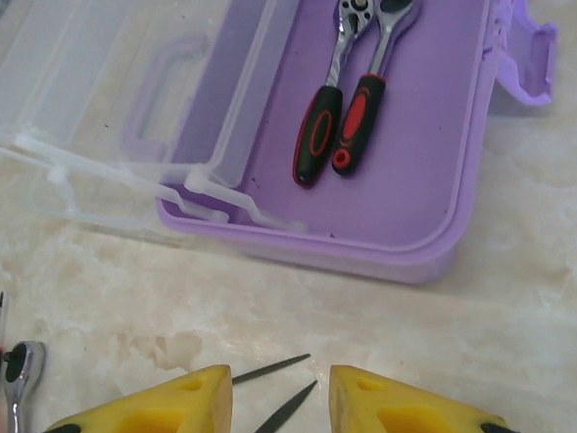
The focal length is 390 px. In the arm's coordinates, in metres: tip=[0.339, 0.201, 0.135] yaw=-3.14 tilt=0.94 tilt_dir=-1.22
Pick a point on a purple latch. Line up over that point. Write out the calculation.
Purple latch: pixel (538, 59)
Going straight down, the gripper lands at: (382, 396)
Error right in the image ≈ 0.105 m
Error up in the image ≈ 0.167 m
Image right, in the arm's axes = (cos(yaw), sin(yaw)) = (cos(-3.14), sin(-3.14)) = (-1.000, -0.002)
Image up, in the arm's axes = (-sin(yaw), cos(yaw)) = (0.002, -1.000)
Move = error right * image right + error up * image up = 0.105 * (-1.000, -0.002) + 0.167 * (0.002, -1.000) = (-0.105, -0.167) m
Goal = tip + move = (0.339, 0.201) + (-0.105, -0.167) = (0.234, 0.034) m
Distance to move = sqrt((-0.105)^2 + (-0.167)^2) = 0.197 m
Lined up to begin with (within 0.02 m)? 0.197 >= 0.02, so no
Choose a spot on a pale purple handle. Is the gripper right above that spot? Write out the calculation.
Pale purple handle: pixel (156, 88)
Going straight down, the gripper lands at: (382, 396)
Error right in the image ≈ -0.178 m
Error up in the image ≈ 0.269 m
Image right, in the arm's axes = (cos(yaw), sin(yaw)) = (cos(-3.14), sin(-3.14)) = (-1.000, -0.002)
Image up, in the arm's axes = (-sin(yaw), cos(yaw)) = (0.002, -1.000)
Move = error right * image right + error up * image up = -0.178 * (-1.000, -0.002) + 0.269 * (0.002, -1.000) = (0.179, -0.269) m
Goal = tip + move = (0.339, 0.201) + (0.179, -0.269) = (0.518, -0.068) m
Distance to move = sqrt(0.179^2 + (-0.269)^2) = 0.323 m
Lined up (within 0.02 m)? 0.323 >= 0.02, so no
